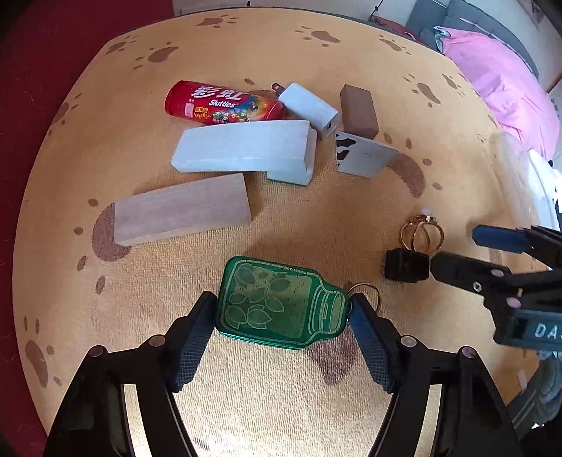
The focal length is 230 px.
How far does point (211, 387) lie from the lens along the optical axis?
10.9 cm

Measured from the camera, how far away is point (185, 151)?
0.137 metres

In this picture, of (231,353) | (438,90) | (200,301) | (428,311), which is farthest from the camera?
(438,90)

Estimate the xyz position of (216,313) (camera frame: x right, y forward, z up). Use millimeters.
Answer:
(-31, 100, -40)

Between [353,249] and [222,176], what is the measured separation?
96mm

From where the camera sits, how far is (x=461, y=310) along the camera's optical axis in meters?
0.143

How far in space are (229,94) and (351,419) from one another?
244mm

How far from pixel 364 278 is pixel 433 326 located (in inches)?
3.01

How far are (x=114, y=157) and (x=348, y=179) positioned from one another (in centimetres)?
19.1

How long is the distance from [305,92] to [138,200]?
5.39 inches

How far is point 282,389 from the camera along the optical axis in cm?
11.4

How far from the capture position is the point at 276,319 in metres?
0.100

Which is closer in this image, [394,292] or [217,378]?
[217,378]

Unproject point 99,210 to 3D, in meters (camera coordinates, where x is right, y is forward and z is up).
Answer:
(-0.138, 0.132, 0.015)

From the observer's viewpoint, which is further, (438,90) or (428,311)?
(438,90)

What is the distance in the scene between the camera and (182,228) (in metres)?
0.124

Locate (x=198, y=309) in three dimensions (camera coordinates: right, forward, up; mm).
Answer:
(-36, 91, -35)

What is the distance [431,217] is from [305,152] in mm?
112

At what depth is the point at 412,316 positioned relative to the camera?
0.450 ft

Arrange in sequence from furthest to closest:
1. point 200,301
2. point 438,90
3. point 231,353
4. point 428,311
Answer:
point 438,90
point 428,311
point 231,353
point 200,301

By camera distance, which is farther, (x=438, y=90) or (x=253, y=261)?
(x=438, y=90)

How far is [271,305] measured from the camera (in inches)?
4.02

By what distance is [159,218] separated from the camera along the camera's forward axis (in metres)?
0.123
